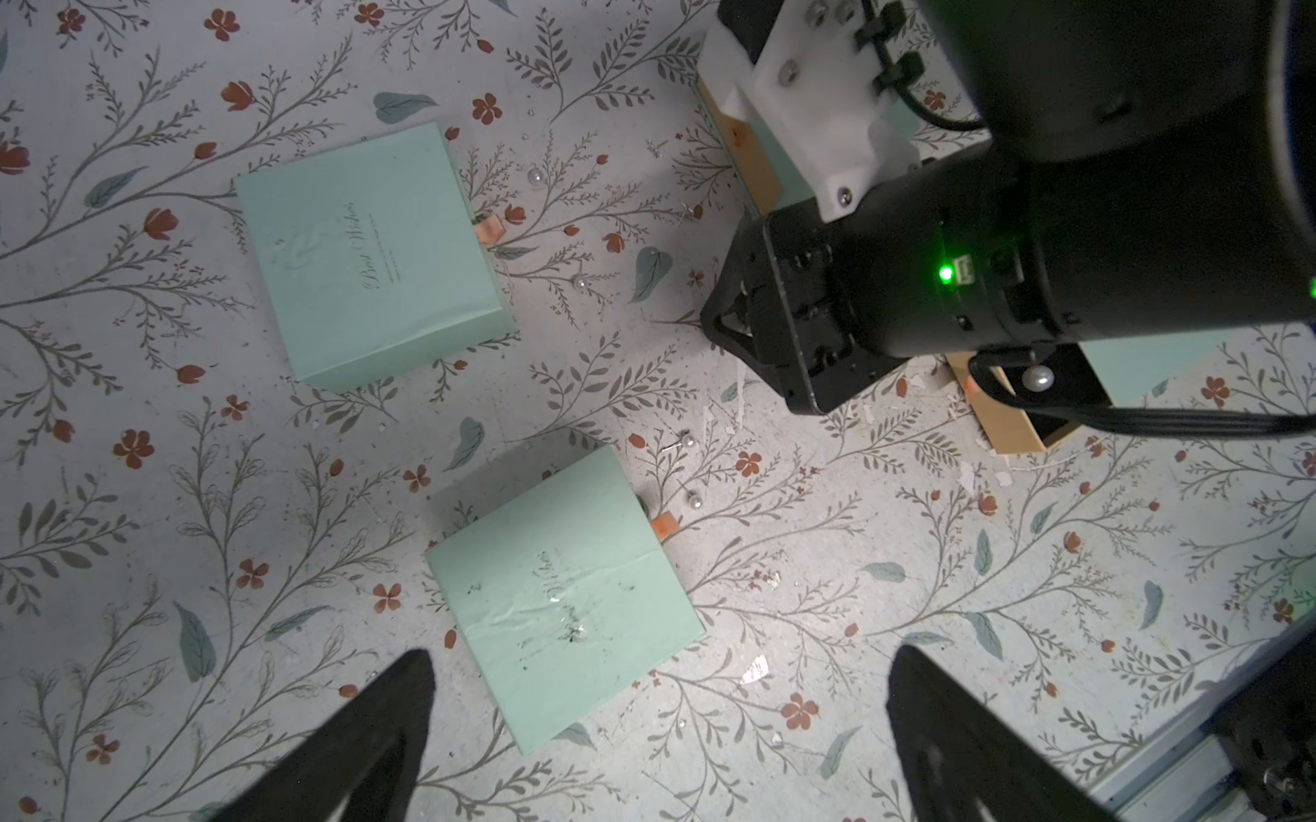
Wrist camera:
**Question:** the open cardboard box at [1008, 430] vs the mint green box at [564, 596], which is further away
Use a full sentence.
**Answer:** Of the pair the open cardboard box at [1008, 430] and the mint green box at [564, 596], the one farther out is the open cardboard box.

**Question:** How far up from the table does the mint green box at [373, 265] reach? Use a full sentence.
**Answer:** As it sits, the mint green box at [373, 265] is 1.4 inches tall.

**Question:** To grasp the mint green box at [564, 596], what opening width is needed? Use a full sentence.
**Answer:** The physical width of the mint green box at [564, 596] comes out to 3.5 inches.

